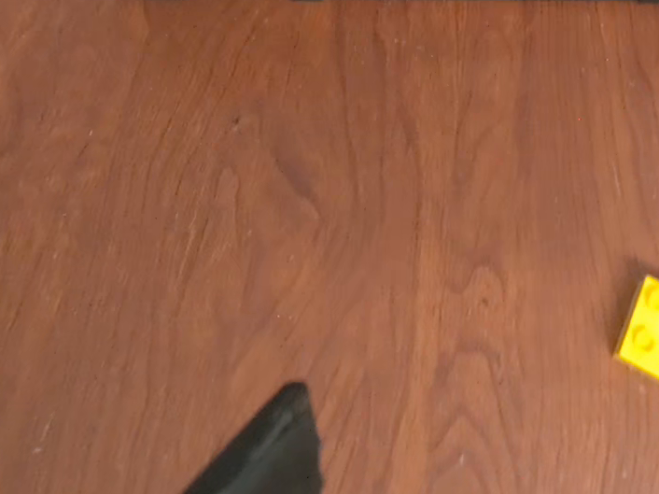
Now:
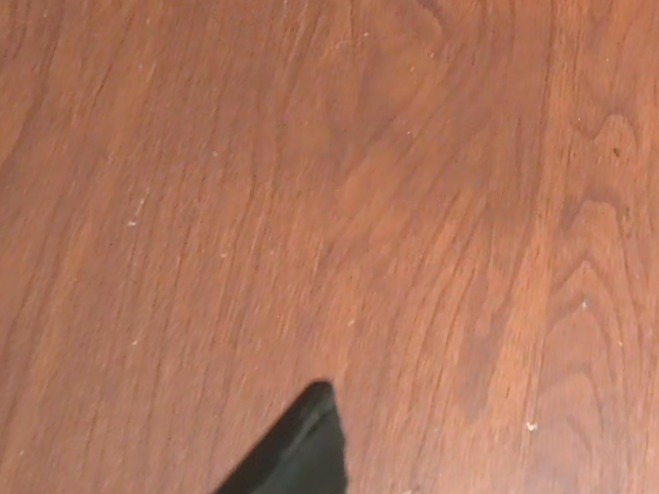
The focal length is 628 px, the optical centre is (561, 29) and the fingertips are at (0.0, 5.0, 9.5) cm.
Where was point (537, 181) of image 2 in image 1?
[411, 344]
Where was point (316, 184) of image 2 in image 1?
[206, 382]
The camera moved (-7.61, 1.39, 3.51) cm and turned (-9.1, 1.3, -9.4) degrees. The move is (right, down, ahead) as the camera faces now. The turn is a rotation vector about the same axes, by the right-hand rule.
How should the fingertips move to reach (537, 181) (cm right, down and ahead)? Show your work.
Same point in image 1: (411, 344)
Lens distortion: small
Corrected for the turn = (411, 344) rotated by (9.1, -1.3, 9.4) degrees = (366, 202)
Parallax in x = 366 − 537 = -171 px
Pixels from centre = 366 − 561 = -195 px
Depth = (focal length × move right − pixels from centre × move ahead) ÷ parallax = (628 × (-7.61) − (-195) × 3.51) ÷ (-171) = (-4779.08 − (-684.45)) ÷ (-171) = -4094.63 ÷ (-171) = 23.9 cm
Right of the camera ≈ -0.9 cm
Down from the camera ≈ 5.4 cm
Offset = (right, down, depth) − fingertips = (-0.9, 5.4, 23.9) − (0.0, 5.0, 9.5) = (-0.9, 0.4, 14.4) cm
Between the fingers? no
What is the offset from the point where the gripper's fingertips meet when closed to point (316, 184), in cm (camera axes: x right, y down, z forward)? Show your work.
Same point in image 1: (206, 382)
Lens distortion: small
Corrected for the turn = (206, 382) rotated by (9.1, -1.3, 9.4) degrees = (168, 206)
Parallax in x = 168 − 316 = -148 px
Pixels from centre = 168 − 561 = -393 px
Depth = (focal length × move right − pixels from centre × move ahead) ÷ parallax = (628 × (-7.61) − (-393) × 3.51) ÷ (-148) = (-4779.08 − (-1379.43)) ÷ (-148) = -3399.65 ÷ (-148) = 23.0 cm
Right of the camera ≈ -8.9 cm
Down from the camera ≈ 5.3 cm
Offset = (right, down, depth) − fingertips = (-8.9, 5.3, 23.0) − (0.0, 5.0, 9.5) = (-8.9, 0.3, 13.5) cm
Between the fingers? no
